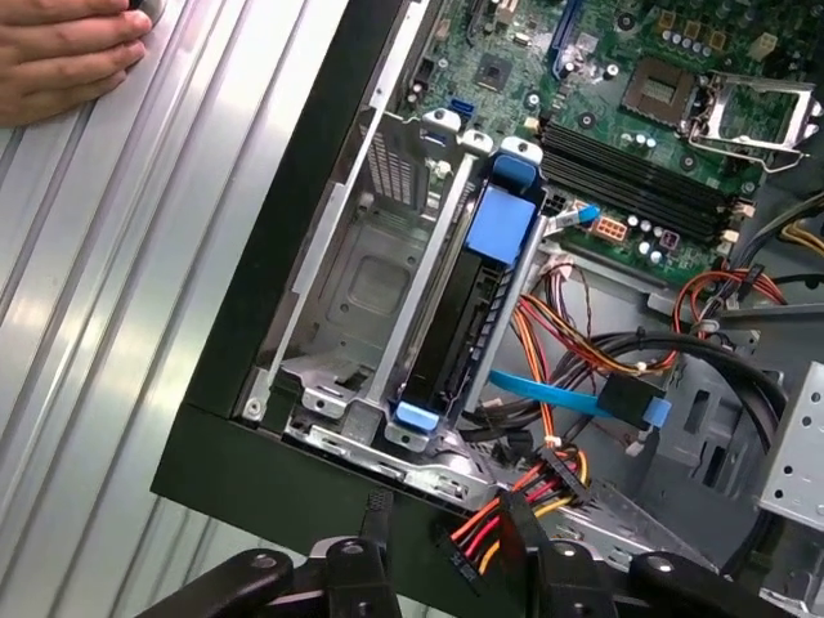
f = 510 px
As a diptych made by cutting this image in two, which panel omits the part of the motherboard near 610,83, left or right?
left
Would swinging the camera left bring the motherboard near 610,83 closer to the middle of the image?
no
